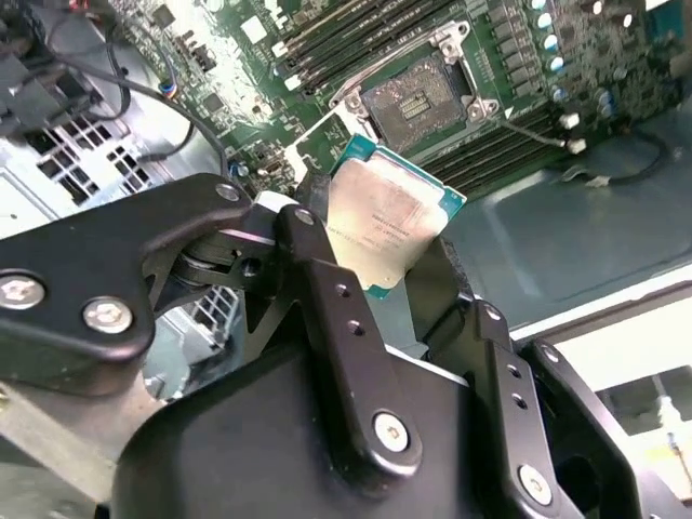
Kindly provide the distance between the spot at (410, 497) and the spot at (586, 24).
1. 175 mm
2. 311 mm

2

The spot at (482, 372) is how far from the spot at (97, 276)?
1. 77 mm
2. 49 mm

1

Along the viewing direction, how far away is the spot at (97, 276)?
1. 67 mm
2. 133 mm

1

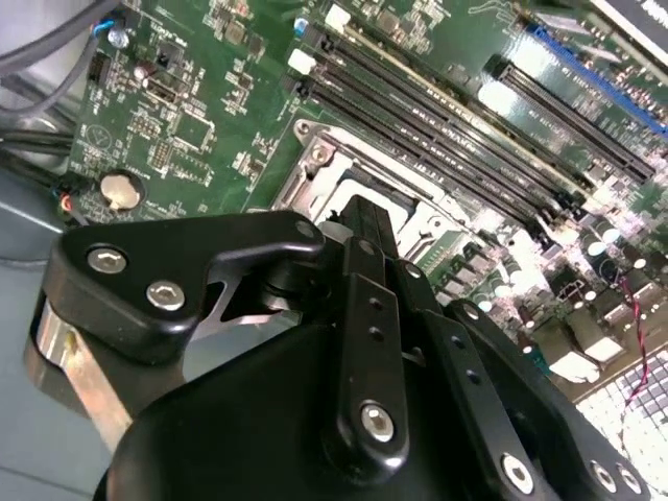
Kindly provide the distance between the spot at (297, 129) and the spot at (525, 373).
1. 380 mm
2. 142 mm
3. 232 mm
4. 620 mm

2

The spot at (159, 269) is how far from the spot at (474, 252)?
1. 859 mm
2. 396 mm
3. 182 mm

3

Along the viewing direction, how far away is the spot at (525, 373)?
1. 70 mm
2. 99 mm

2

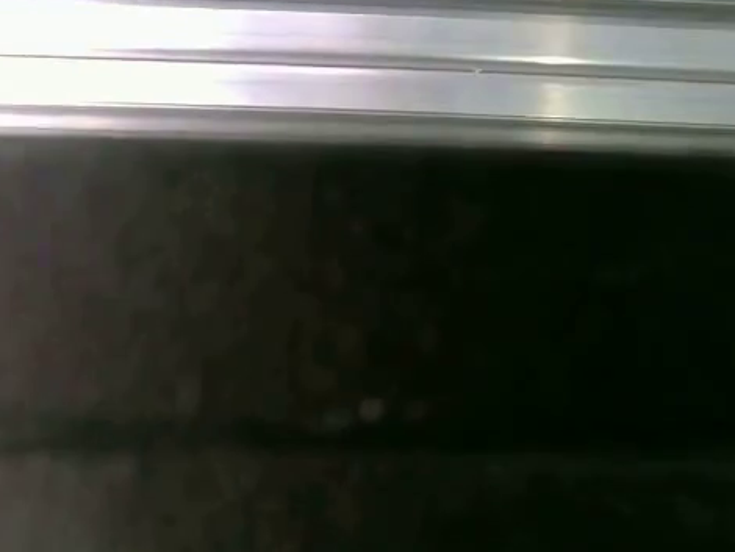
Kindly provide the distance between the spot at (207, 22) and the spot at (695, 66).
1. 151 mm
2. 395 mm
3. 244 mm
4. 93 mm

1

The spot at (652, 122) is how far from the spot at (266, 85)?
1. 72 mm
2. 119 mm
3. 43 mm
4. 198 mm

2

Along the viewing direction, how far away is the spot at (318, 39)?
1. 92 mm
2. 44 mm
3. 21 mm
4. 191 mm

4

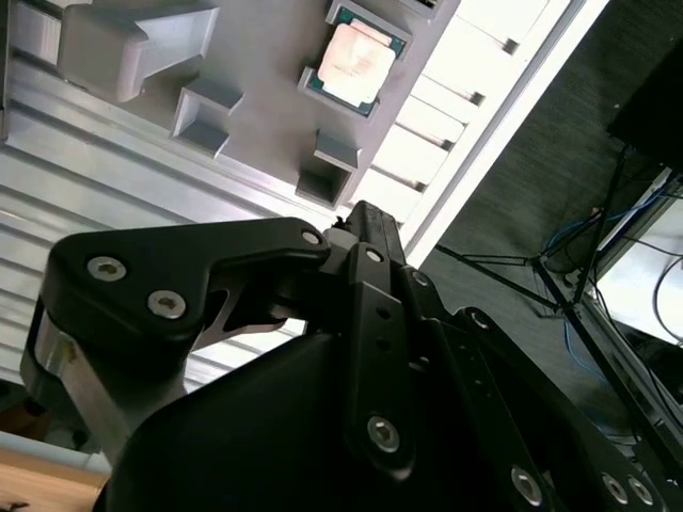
Kindly provide the distance between the spot at (137, 350) and the spot at (50, 298). Measure in millimetres.

19 mm

The spot at (607, 460) is how far from the spot at (680, 189)?
1. 608 mm
2. 1269 mm

2

Along the viewing direction, how far away is the spot at (488, 179)?
1. 859 mm
2. 1751 mm
3. 1227 mm
4. 602 mm

3

